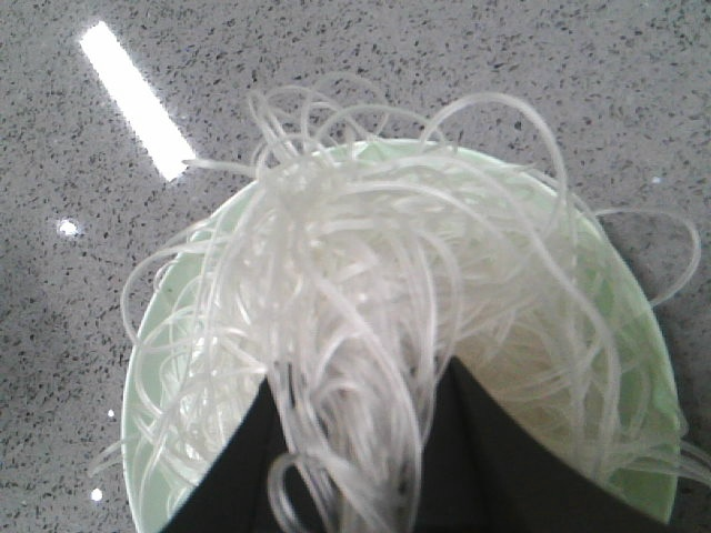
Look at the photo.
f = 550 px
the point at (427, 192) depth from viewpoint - 0.17 metres
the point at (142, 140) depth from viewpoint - 0.26 metres
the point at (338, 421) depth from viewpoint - 0.10 metres
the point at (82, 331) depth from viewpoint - 0.24 metres
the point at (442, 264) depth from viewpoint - 0.16 metres
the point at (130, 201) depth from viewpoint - 0.25 metres
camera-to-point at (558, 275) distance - 0.17 metres
